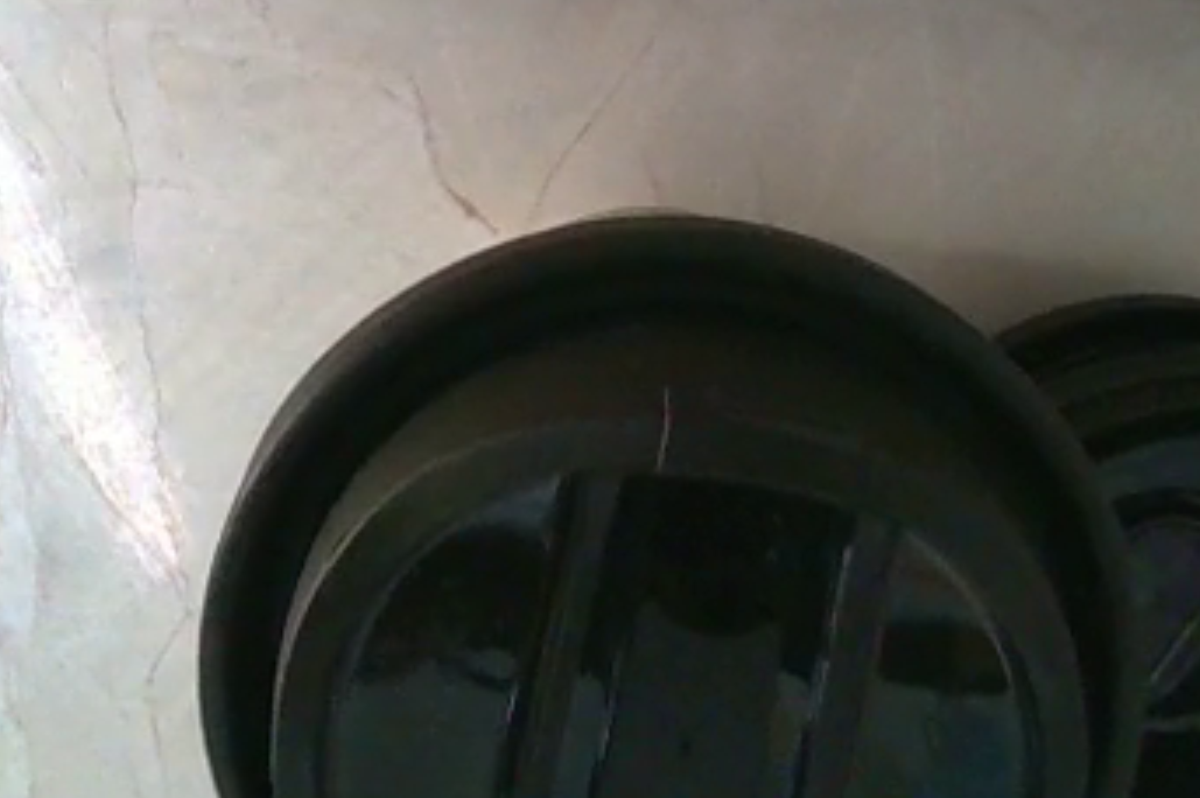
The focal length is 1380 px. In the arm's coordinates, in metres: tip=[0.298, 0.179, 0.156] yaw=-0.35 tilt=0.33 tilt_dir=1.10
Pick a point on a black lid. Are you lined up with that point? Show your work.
Black lid: pixel (669, 694)
Spot straight below the gripper: (600, 609)
Gap right in the image ≈ 0.006 m
Gap up in the image ≈ -0.008 m
Image right, in the arm's axes = (cos(yaw), sin(yaw)) = (cos(-0.35), sin(-0.35)) = (0.939, -0.343)
Image up, in the arm's axes = (-sin(yaw), cos(yaw)) = (0.343, 0.939)
Move = gap right * image right + gap up * image up = 0.006 * (0.939, -0.343) + (-0.008) * (0.343, 0.939) = (0.003, -0.010) m
Goal = tip + move = (0.298, 0.179) + (0.003, -0.010) = (0.301, 0.169) m
Distance to move = sqrt(0.003^2 + (-0.010)^2) = 0.010 m
Lined up (within 0.02 m)? 0.010 < 0.02, so yes
